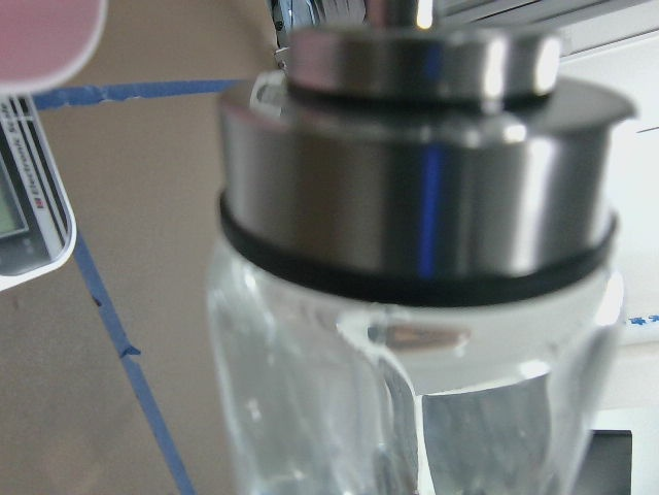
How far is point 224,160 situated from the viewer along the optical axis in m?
0.380

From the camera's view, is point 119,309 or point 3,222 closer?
point 3,222

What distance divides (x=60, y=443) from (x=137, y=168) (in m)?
0.153

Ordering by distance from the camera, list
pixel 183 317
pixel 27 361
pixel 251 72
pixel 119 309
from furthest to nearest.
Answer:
1. pixel 251 72
2. pixel 183 317
3. pixel 119 309
4. pixel 27 361

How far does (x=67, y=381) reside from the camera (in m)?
0.208

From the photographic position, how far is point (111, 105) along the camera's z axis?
27.1 centimetres

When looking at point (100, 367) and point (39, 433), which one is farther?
point (100, 367)

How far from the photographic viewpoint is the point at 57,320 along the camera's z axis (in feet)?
0.684

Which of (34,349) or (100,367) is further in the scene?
(100,367)

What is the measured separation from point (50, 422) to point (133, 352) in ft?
0.179

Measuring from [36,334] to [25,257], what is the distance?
0.132ft

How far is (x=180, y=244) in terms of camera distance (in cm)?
30.8

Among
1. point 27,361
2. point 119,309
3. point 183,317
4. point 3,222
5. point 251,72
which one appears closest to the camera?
point 3,222

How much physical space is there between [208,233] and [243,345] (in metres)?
0.092

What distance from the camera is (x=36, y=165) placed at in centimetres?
18.9

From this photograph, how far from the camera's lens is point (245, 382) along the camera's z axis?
280 mm

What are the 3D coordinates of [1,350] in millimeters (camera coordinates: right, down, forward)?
(-126, 40, 182)

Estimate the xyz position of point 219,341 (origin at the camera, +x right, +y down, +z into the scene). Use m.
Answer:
(-0.072, 0.063, 0.311)

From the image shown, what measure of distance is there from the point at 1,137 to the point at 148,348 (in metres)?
0.130

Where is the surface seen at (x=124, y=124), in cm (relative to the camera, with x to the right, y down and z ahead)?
(-12.1, -7.1, 27.8)

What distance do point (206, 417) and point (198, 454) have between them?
22mm

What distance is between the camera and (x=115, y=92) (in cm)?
27.7

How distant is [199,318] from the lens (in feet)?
1.020
